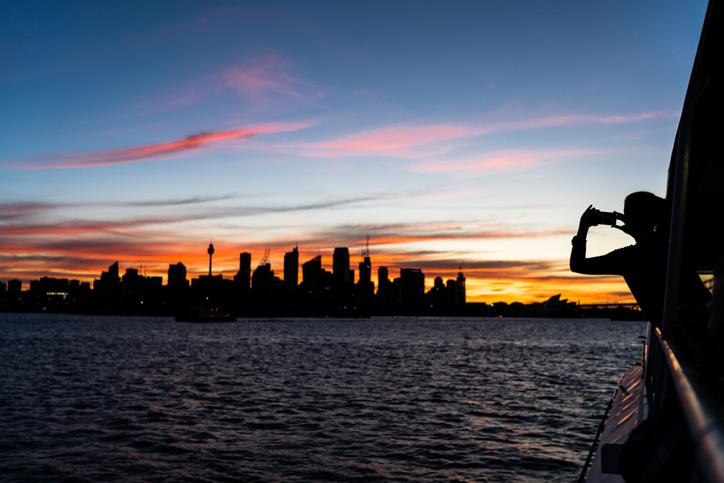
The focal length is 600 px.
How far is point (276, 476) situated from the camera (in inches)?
658

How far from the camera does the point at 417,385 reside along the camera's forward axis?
39.7 meters

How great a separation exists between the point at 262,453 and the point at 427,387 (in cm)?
2053

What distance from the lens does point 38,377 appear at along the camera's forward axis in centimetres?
4338

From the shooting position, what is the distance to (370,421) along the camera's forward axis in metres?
25.6

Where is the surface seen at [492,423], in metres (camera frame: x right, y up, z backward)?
(5.49, -7.67, -25.42)

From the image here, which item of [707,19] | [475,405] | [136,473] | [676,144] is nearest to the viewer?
[707,19]

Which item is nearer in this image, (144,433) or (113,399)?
(144,433)

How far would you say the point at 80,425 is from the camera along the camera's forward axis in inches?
962

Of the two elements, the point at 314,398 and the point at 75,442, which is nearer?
the point at 75,442

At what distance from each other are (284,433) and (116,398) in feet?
48.7

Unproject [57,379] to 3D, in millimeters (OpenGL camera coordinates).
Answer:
(-21477, -9712, -42594)

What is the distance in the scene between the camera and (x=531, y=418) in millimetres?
26922

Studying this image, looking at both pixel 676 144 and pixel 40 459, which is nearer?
pixel 676 144

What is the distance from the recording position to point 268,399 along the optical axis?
1283 inches

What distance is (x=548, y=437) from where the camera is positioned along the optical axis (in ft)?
74.0

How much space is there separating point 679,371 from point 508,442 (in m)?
21.1

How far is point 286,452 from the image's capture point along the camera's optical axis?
64.6 ft

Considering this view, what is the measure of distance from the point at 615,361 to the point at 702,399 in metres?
69.4

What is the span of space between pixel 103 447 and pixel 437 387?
22755 millimetres

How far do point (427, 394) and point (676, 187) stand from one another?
32.6m

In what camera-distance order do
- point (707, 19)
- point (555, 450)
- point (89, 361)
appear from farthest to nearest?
point (89, 361)
point (555, 450)
point (707, 19)

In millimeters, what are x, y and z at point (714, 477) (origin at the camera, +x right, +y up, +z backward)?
(686, -459, -1174)
